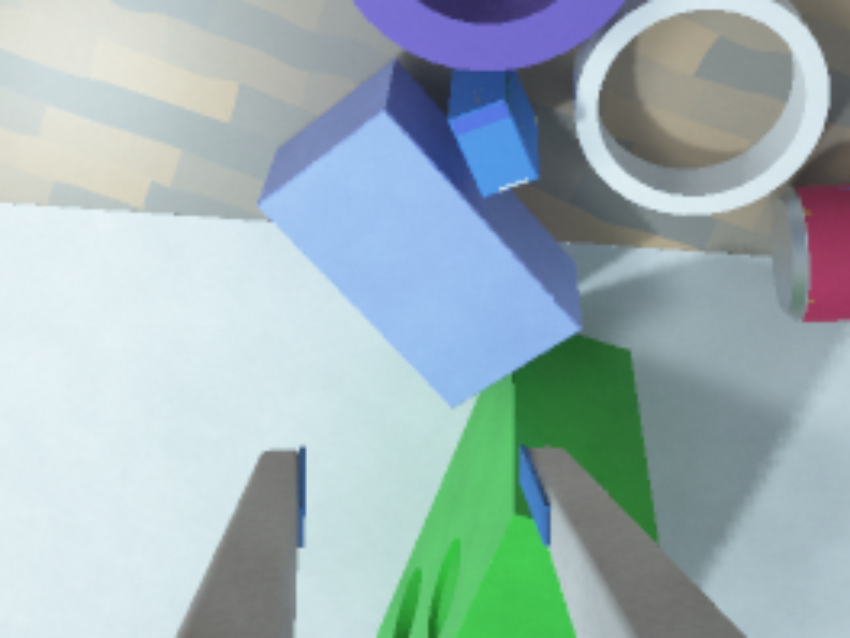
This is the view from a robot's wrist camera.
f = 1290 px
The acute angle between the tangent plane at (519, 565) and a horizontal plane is 0°.
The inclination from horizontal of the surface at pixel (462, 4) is 89°.
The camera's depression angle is 57°.
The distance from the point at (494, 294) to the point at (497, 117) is 8cm.
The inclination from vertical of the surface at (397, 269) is 90°.
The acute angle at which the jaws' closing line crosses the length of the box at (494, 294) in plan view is 49°.
